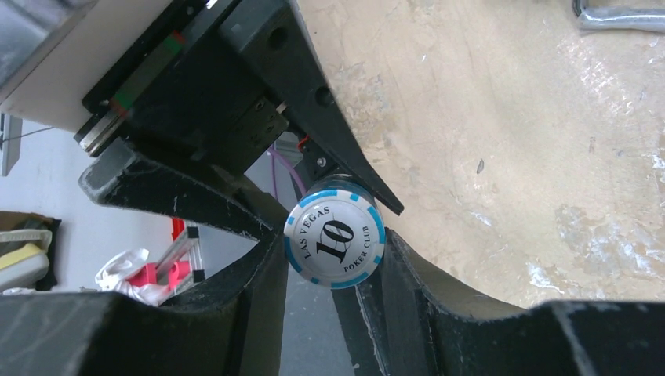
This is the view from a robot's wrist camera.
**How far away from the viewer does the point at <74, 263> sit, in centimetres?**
~201.4 cm.

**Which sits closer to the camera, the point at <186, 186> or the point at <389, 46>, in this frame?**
The point at <186, 186>.

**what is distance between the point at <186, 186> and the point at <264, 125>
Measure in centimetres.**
~3.9 cm.

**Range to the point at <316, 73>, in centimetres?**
~12.3 cm.

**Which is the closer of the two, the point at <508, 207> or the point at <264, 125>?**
The point at <264, 125>.

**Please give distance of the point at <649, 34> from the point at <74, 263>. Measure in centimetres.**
~258.8 cm.

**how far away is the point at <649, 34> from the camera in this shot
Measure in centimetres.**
~24.8 cm.

